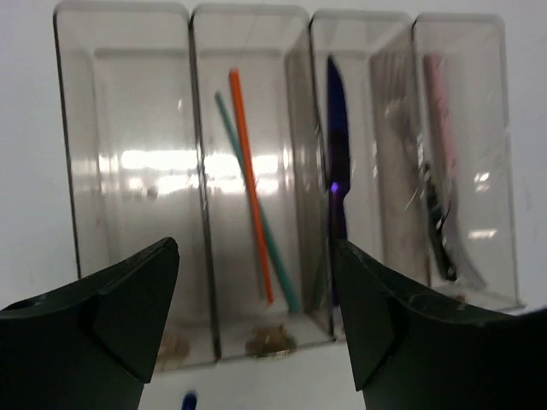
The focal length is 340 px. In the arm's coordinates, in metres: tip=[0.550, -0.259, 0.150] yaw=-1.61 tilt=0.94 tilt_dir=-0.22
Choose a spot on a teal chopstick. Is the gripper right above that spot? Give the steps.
Teal chopstick: at (284, 279)
Spot straight below the gripper: (225, 233)
Offset right in the image ~ 0.049 m
Offset up in the image ~ -0.039 m
Image right, in the arm's axes = (cos(yaw), sin(yaw)) = (cos(-1.61), sin(-1.61)) = (-0.039, -0.999)
Image up, in the arm's axes = (-sin(yaw), cos(yaw)) = (0.999, -0.039)
Move = offset right * image right + offset up * image up = 0.049 * (-0.039, -0.999) + (-0.039) * (0.999, -0.039) = (-0.041, -0.047) m
Goal = tip + move = (0.550, -0.259) + (-0.041, -0.047) = (0.509, -0.306) m
Distance to move = sqrt((-0.041)**2 + (-0.047)**2) = 0.062 m
Lined up (within 0.02 m)? 0.062 >= 0.02, so no
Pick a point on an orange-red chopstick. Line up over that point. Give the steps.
Orange-red chopstick: at (234, 74)
Spot straight below the gripper: (225, 233)
Offset right in the image ~ 0.006 m
Offset up in the image ~ 0.129 m
Image right, in the arm's axes = (cos(yaw), sin(yaw)) = (cos(-1.61), sin(-1.61)) = (-0.039, -0.999)
Image up, in the arm's axes = (-sin(yaw), cos(yaw)) = (0.999, -0.039)
Move = offset right * image right + offset up * image up = 0.006 * (-0.039, -0.999) + 0.129 * (0.999, -0.039) = (0.129, -0.011) m
Goal = tip + move = (0.550, -0.259) + (0.129, -0.011) = (0.679, -0.270) m
Distance to move = sqrt(0.129**2 + (-0.011)**2) = 0.129 m
Already lined up (within 0.02 m)? 0.129 >= 0.02, so no
